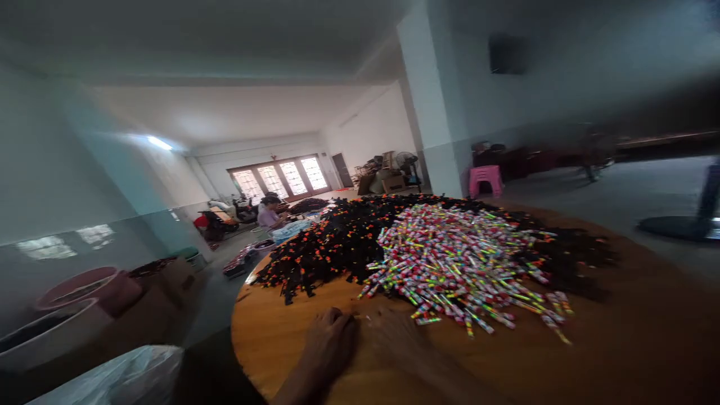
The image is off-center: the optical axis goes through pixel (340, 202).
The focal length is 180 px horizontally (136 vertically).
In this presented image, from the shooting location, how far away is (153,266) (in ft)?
6.755

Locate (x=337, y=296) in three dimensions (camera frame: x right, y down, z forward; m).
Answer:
(-0.008, 0.355, 0.498)

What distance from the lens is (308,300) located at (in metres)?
0.512

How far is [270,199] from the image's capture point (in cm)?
259.6

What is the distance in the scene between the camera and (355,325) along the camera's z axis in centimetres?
39.0

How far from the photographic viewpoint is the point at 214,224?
226.58 inches

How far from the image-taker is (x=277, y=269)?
26.74 inches

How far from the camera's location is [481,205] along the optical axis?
693 mm

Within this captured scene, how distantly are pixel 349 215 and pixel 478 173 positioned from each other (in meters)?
2.850

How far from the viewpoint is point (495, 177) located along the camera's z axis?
7.853ft

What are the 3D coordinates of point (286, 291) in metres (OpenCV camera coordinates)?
(-0.172, 0.381, 0.561)

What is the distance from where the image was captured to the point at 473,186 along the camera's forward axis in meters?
2.751

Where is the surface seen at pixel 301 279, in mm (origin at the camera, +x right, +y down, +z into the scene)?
(-132, 346, 595)
